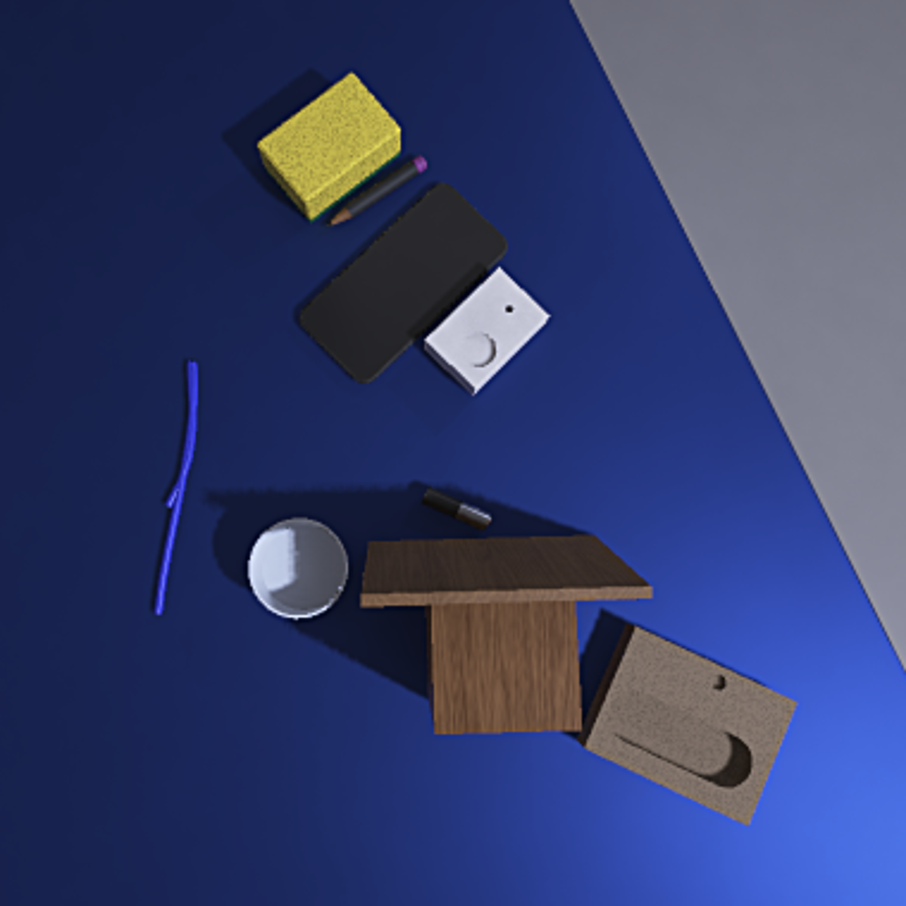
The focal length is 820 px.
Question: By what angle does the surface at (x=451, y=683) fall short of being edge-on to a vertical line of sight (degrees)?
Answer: 90 degrees.

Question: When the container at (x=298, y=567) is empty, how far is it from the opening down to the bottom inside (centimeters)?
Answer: 3.2 cm.

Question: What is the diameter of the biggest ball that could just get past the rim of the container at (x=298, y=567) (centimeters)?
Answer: 6.5 cm.

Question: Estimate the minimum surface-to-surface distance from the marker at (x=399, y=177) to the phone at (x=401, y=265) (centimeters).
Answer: 1.5 cm.

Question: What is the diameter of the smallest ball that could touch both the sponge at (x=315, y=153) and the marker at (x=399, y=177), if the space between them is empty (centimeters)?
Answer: 0.7 cm.

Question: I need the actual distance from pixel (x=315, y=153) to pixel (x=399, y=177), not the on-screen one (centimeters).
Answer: 6.7 cm.

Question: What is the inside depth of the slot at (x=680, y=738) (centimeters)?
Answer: 1.3 cm.

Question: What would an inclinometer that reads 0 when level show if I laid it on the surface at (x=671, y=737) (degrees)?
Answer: 0 degrees.

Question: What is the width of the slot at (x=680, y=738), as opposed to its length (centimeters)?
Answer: 3.5 cm.

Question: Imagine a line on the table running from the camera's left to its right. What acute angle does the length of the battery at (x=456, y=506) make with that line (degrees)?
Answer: 24 degrees.

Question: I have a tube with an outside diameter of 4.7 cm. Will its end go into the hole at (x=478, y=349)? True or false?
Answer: False.

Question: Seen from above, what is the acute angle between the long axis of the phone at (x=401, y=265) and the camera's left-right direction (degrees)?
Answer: 45 degrees.

